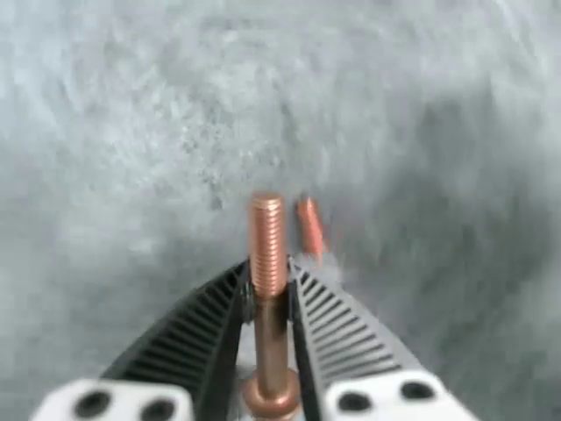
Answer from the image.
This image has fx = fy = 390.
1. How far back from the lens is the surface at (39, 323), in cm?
Approximately 19.8 centimeters.
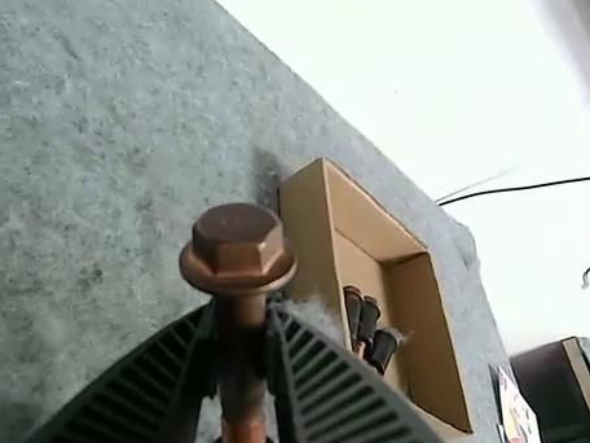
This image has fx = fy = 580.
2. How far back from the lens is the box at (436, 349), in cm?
Approximately 44.7 centimeters.
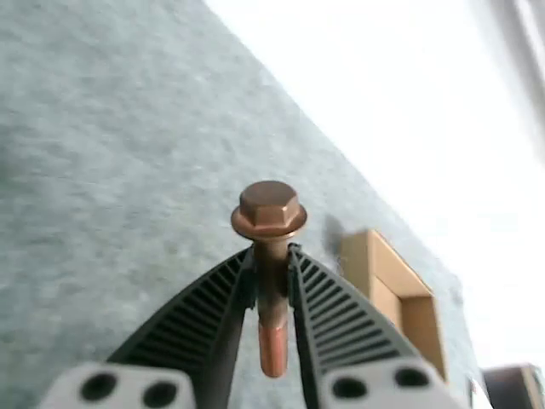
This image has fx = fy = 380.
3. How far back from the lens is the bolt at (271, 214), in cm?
Approximately 10.8 centimeters.
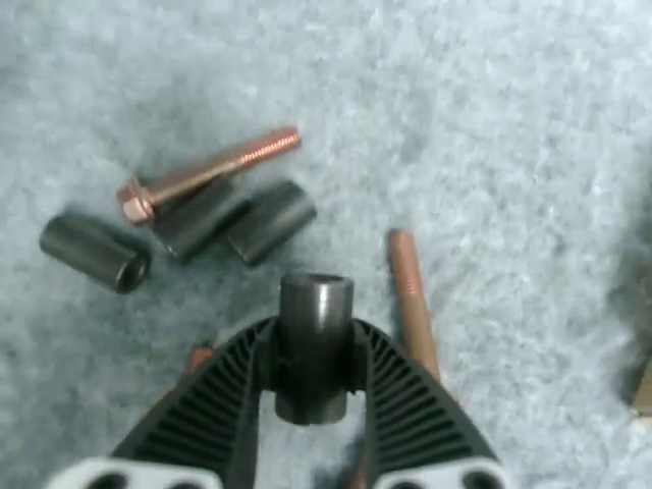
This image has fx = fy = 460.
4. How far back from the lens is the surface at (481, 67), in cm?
Approximately 21.3 centimeters.
